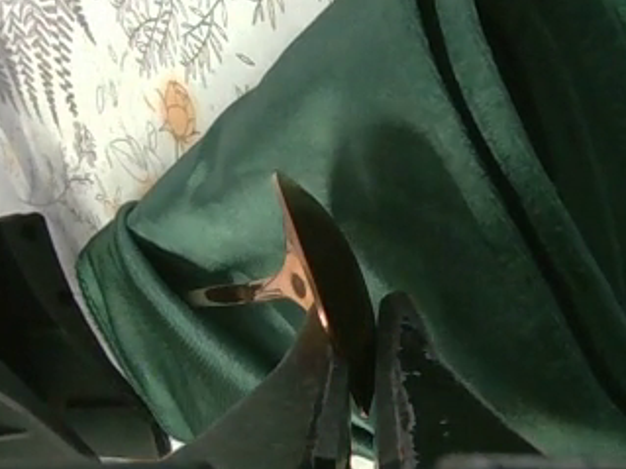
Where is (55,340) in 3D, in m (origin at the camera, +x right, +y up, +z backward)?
(-0.101, -0.042, -0.346)

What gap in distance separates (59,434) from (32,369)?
53mm

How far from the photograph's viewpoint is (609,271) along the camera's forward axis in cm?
11.9

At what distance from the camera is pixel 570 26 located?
0.115 meters

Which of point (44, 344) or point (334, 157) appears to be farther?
point (44, 344)

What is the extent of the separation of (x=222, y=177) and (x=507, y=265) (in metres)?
0.084

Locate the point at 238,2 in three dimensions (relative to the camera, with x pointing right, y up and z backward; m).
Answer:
(-0.018, 0.058, -0.210)

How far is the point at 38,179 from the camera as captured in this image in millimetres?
386

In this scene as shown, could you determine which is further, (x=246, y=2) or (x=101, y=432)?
(x=101, y=432)

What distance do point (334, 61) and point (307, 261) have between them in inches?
1.28

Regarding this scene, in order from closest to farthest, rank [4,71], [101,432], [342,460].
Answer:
1. [342,460]
2. [101,432]
3. [4,71]

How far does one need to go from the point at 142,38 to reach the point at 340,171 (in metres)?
0.135

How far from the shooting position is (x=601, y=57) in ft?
0.376

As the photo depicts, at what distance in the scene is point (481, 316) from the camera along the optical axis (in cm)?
12.4

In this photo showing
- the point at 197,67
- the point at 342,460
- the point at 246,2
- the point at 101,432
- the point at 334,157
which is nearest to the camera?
the point at 342,460

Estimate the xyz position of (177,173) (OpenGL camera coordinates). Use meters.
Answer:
(-0.033, 0.015, -0.214)

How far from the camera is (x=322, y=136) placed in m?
0.144

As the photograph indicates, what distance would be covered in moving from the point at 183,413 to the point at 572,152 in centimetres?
19.3

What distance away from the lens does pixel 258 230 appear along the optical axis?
7.19 inches

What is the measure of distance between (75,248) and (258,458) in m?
0.321

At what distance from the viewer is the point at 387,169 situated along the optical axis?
13.1 cm

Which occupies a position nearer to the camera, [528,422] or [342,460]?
[342,460]

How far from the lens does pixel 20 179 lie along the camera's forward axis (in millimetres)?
408
